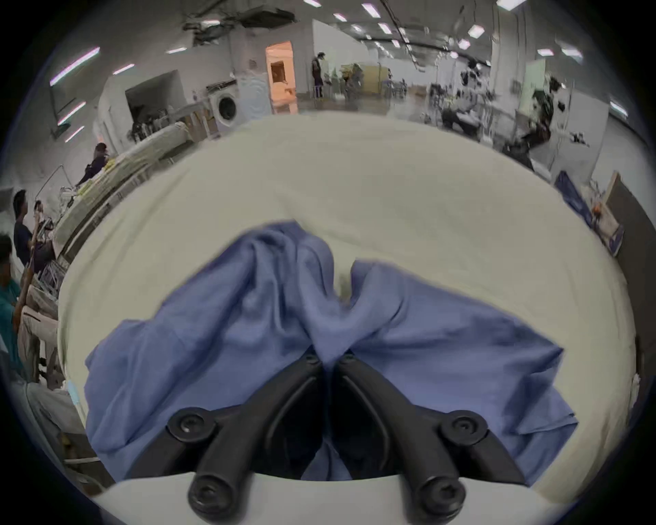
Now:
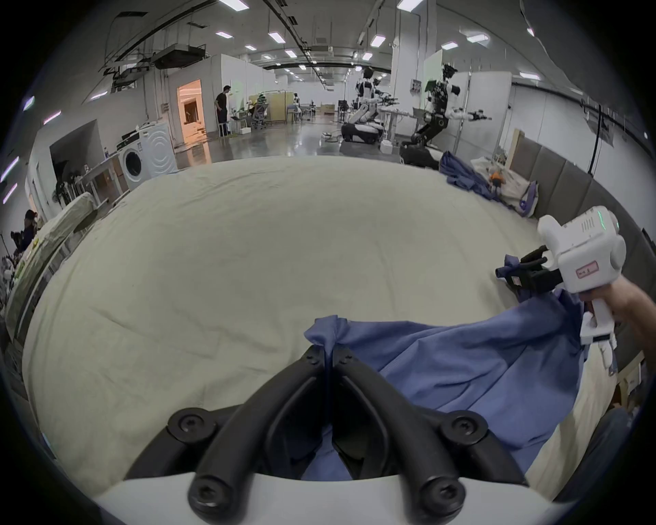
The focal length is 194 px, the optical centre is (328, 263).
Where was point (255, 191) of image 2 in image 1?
[437, 148]
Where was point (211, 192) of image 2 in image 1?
[385, 134]
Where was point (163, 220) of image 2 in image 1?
[339, 142]
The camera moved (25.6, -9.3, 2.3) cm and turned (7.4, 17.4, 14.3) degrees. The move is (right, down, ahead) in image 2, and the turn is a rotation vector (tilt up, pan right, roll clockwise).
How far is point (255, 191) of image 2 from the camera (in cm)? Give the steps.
Same point in image 1: (437, 148)
Lens distortion: too large to triangulate
Depth by eye ≈ 44.7 cm
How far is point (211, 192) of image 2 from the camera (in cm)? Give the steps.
Same point in image 1: (385, 134)
Lens distortion: too large to triangulate
Depth by eye ≈ 45.3 cm
